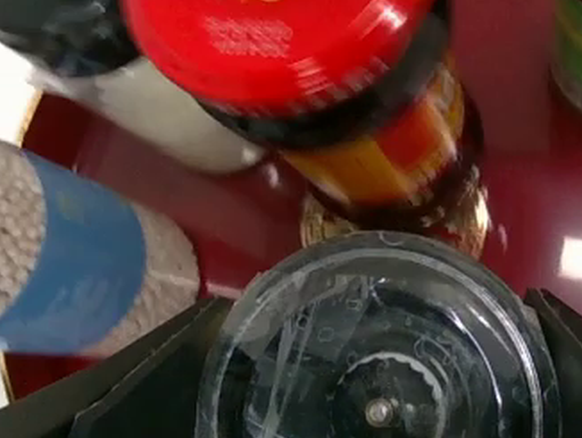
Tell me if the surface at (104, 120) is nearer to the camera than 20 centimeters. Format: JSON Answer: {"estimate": false}
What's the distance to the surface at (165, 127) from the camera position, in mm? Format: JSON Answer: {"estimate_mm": 241}
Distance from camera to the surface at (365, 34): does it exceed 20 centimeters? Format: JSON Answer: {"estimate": false}
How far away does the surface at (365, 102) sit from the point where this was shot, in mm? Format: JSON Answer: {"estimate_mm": 147}
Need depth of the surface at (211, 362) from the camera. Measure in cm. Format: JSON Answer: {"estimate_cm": 11.9}
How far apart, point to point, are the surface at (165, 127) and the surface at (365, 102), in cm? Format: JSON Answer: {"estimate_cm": 11.0}
